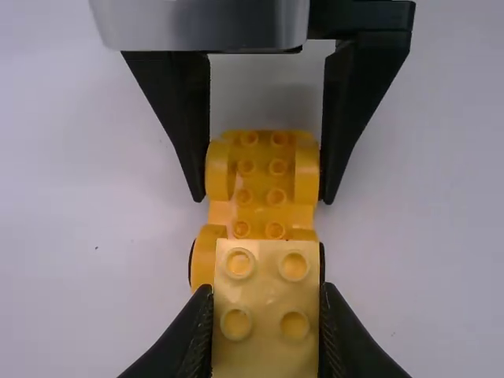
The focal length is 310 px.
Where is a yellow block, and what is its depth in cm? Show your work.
Pixel: (264, 338)
Edge pixels: (214, 308), (318, 310)
Span in pixels = sqrt((318 - 214)^2 + (310 - 308)^2) = 104 px
Physical span: about 3.1 cm
Distance from the camera = focal length * physical span / span in pixels = 310 * 3.1 / 104 = 9.2 cm
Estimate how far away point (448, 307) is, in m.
0.144
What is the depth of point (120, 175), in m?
0.197
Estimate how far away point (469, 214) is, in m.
0.157
